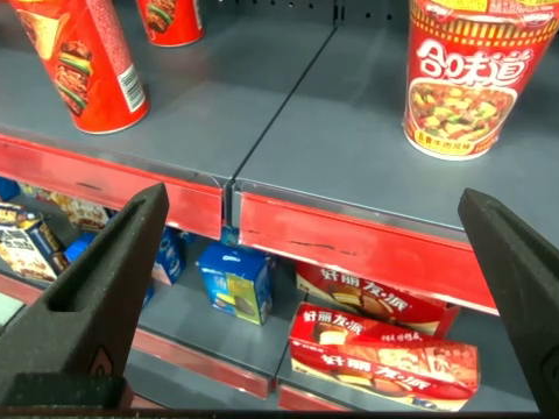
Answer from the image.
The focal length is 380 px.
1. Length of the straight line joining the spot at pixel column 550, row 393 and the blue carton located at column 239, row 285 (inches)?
21.9 inches
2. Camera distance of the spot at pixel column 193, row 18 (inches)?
17.8 inches
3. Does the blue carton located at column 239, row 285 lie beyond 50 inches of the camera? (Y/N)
N
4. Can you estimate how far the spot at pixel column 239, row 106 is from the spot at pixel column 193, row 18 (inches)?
6.8 inches
